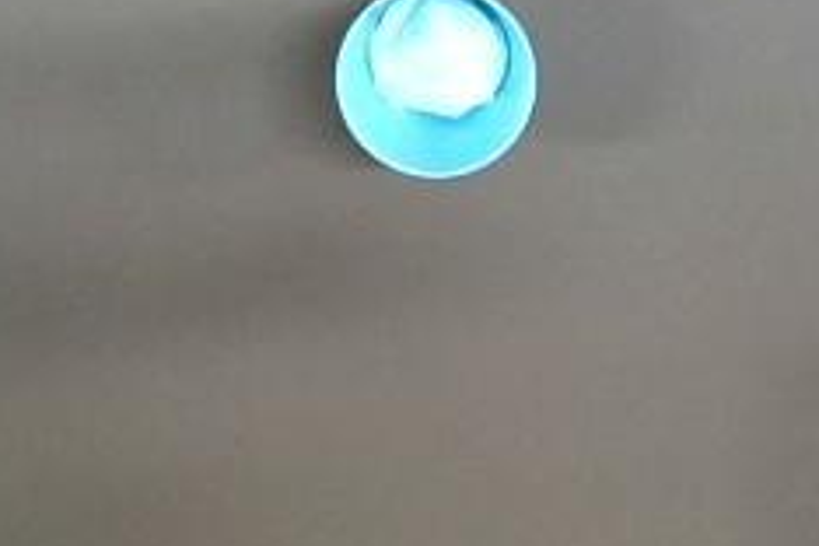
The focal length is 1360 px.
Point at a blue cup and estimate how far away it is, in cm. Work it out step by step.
Pixel: (432, 64)
Endpoints: (337, 80), (533, 80)
Span in pixels = 533 - 337 = 196 px
Actual span ≈ 8.4 cm
Distance from the camera = focal length · actual span / span in pixels = 1360 · 8.4 / 196 = 58.3 cm
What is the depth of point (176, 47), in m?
0.605
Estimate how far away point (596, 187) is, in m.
0.628
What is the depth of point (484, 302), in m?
0.639
